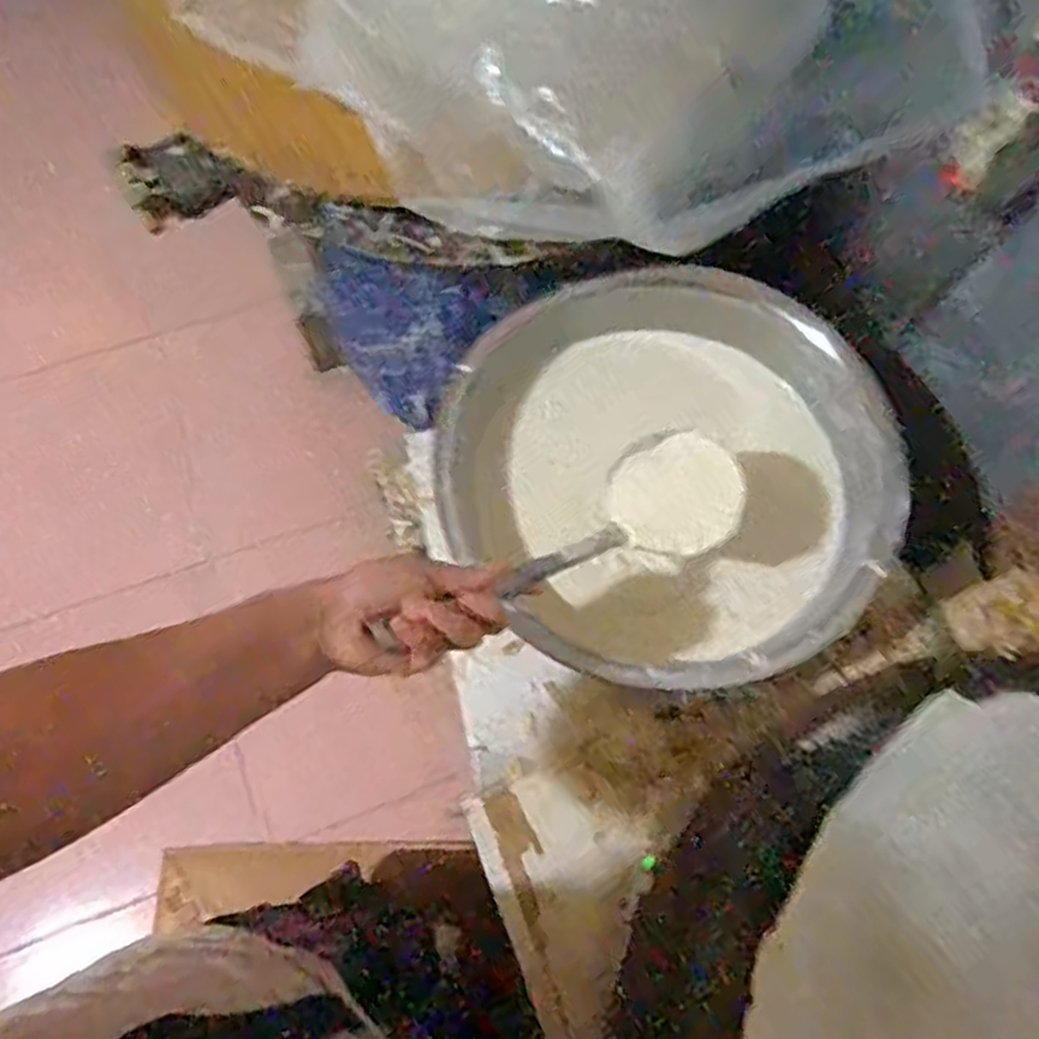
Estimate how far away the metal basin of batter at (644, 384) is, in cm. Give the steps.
Opposite edges: (432, 477), (910, 477)
Actual size: about 45.0 cm
Size in the image = 910 - 432 = 478 px
Focal length: about 850 px
Distance = focal length * actual size / size in the image = 850 * 45.0 / 478 = 80.0 cm
